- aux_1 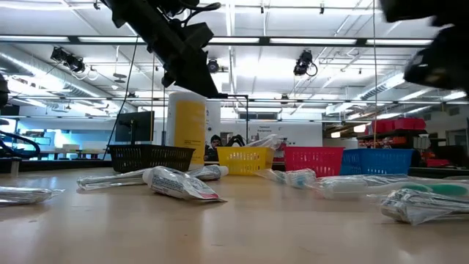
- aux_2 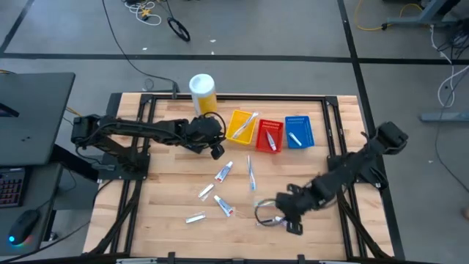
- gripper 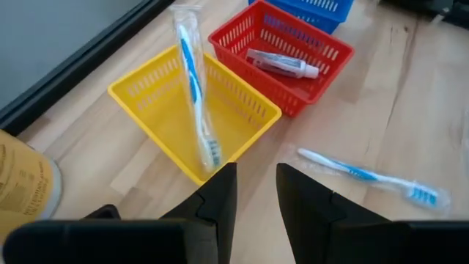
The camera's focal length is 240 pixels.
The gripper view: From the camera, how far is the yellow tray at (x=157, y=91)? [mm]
292 millimetres
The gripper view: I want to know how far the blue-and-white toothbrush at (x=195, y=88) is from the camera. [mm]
244 millimetres
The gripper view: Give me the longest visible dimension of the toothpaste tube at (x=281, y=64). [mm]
101 millimetres
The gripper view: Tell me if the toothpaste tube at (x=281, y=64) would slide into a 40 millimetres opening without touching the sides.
yes
